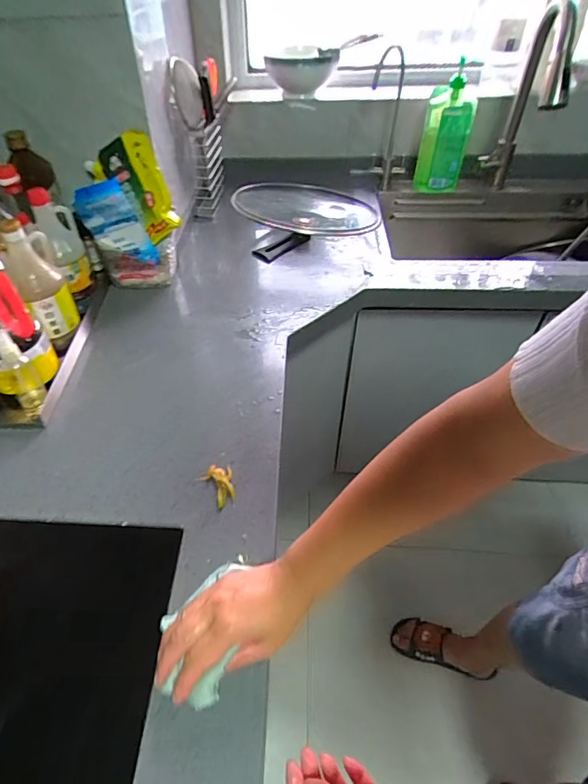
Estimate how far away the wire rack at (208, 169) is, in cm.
110.1
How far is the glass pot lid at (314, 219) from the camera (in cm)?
103.0
